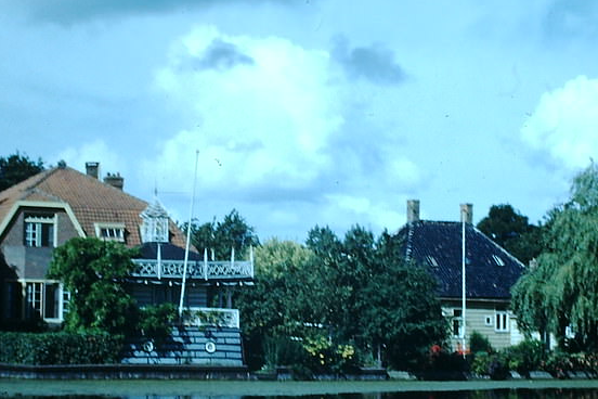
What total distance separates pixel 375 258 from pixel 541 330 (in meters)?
8.87

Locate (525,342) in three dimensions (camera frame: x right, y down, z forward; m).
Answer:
(10.47, 6.57, 59.92)

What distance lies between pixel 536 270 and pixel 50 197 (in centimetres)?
2300

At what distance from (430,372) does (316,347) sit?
6.65 meters

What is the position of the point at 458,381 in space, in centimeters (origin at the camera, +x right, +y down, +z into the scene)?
(683, 775, 5538)

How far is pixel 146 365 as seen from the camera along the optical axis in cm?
5038

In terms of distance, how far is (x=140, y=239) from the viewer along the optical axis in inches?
2629

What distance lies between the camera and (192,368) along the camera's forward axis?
51072 mm

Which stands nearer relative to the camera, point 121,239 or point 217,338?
point 217,338

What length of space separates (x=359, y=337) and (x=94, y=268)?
12684 millimetres

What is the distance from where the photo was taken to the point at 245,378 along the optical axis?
168ft

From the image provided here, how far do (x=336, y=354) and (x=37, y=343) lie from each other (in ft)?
41.5

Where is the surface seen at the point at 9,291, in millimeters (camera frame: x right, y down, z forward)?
(-13400, 4229, 59922)

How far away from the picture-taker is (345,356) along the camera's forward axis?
53801 mm

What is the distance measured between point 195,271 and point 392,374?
9.73 m

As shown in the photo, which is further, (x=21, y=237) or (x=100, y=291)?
(x=21, y=237)

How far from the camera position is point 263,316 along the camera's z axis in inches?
2249

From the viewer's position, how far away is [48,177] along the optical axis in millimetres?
68447

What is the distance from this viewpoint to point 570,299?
58.3 meters

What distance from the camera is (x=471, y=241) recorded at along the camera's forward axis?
7426 centimetres
